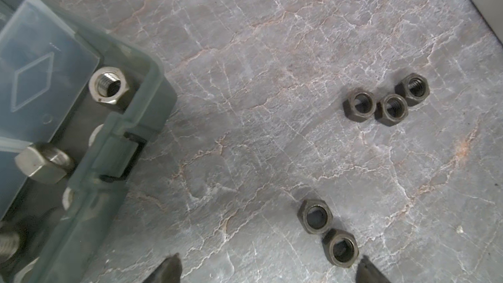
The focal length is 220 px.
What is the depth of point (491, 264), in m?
0.168
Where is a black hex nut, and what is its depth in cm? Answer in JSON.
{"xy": [414, 89], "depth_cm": 17.8}
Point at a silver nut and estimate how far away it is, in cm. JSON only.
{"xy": [43, 162], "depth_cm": 12.7}
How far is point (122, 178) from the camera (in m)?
0.134
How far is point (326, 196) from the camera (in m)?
0.165
